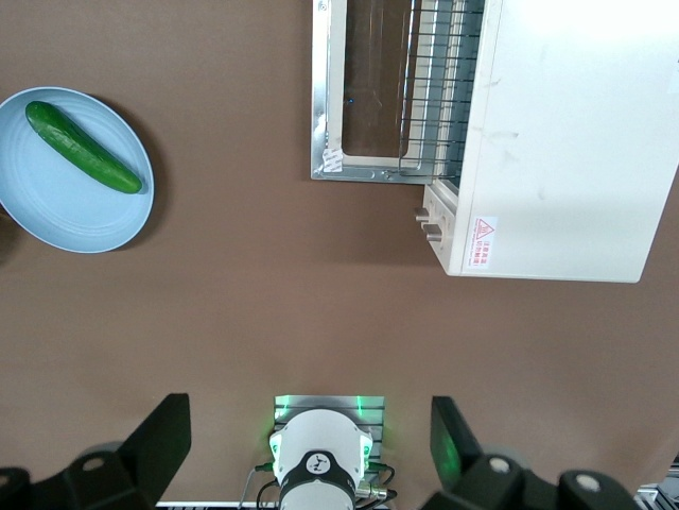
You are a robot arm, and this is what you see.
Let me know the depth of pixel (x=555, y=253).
40.8 cm
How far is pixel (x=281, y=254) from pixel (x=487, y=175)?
34.5 cm
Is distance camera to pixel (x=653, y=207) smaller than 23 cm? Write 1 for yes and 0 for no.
0
